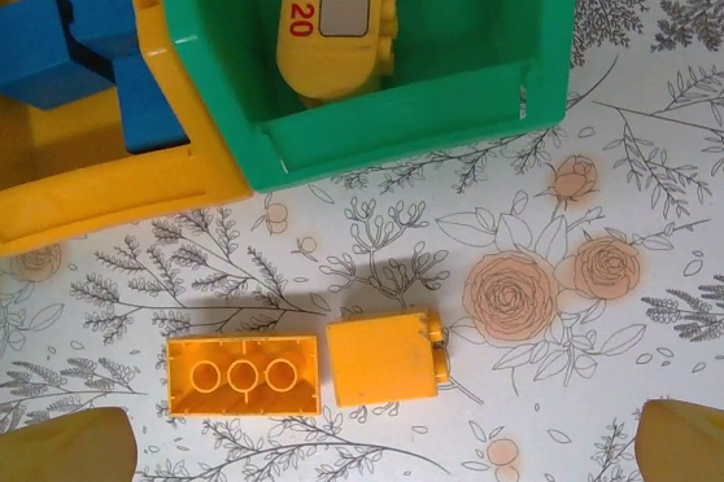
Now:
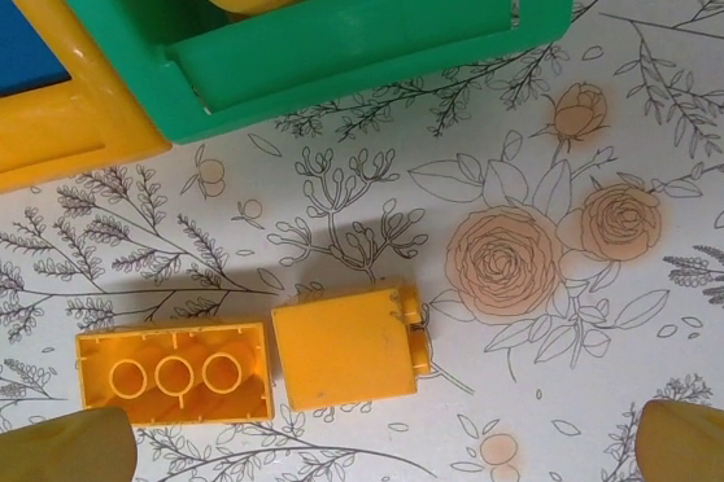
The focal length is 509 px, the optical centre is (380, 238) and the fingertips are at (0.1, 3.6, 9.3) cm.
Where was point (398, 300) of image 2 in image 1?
[426, 322]
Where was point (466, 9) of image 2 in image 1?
[486, 103]
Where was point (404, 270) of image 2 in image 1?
[429, 299]
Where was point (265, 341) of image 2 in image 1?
[317, 350]
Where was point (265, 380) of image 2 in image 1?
[315, 382]
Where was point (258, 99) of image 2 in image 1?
[325, 162]
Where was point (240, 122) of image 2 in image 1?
[309, 179]
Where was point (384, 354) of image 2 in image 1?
[413, 365]
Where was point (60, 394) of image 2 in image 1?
[141, 389]
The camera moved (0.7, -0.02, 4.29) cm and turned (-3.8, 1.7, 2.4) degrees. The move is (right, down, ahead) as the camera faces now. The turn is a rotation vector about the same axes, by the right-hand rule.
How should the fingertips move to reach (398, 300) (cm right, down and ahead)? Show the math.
Match in image 1: (426, 322)
Lens distortion: small
Without the rotation = (426, 322) rotated by (3.8, -1.7, -2.4) degrees = (413, 286)
Shift in x = 413 − 398 = 15 px
Pixels from centre = 413 − 380 = 33 px
Depth = (focal length × move right − pixels from centre × move ahead) ÷ shift = (509 × 0.7 − 33 × 4.29) ÷ 15 = (356.3 − 141.57) ÷ 15 = 214.73 ÷ 15 = 14.3 cm
Right of the camera = (x − centre x) × depth ÷ focal length = (398 − 380) × 14.3 ÷ 509 = 0.5 cm
Down from the camera = (y − centre y) × depth ÷ focal length = (300 − 238) × 14.3 ÷ 509 = 1.7 cm
From the fingertips = (right, down, depth) − fingertips = (0.5, 1.7, 14.3) − (0.1, 3.6, 9.3) = (0.4, -1.9, 5.0) cm
Between the fingers? no
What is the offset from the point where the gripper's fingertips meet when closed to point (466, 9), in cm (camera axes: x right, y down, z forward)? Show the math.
Match in image 1: (486, 103)
Lens distortion: small
Without the rotation = (486, 103) rotated by (3.8, -1.7, -2.4) degrees = (466, 63)
Shift in y = 63 − 9 = 54 px
Pixels from centre = 63 − 238 = -175 px
Depth = (focal length × move down − pixels from centre × move ahead) ÷ shift = (509 × (-0.02) − (-175) × 4.29) ÷ 54 = (-10.18 − (-750.75)) ÷ 54 = 740.57 ÷ 54 = 13.7 cm
Right of the camera = (x − centre x) × depth ÷ focal length = (466 − 380) × 13.7 ÷ 509 = 2.3 cm
Down from the camera = (y − centre y) × depth ÷ focal length = (9 − 238) × 13.7 ÷ 509 = -6.2 cm
From the fingertips = (right, down, depth) − fingertips = (2.3, -6.2, 13.7) − (0.1, 3.6, 9.3) = (2.2, -9.8, 4.4) cm
Between the fingers? no
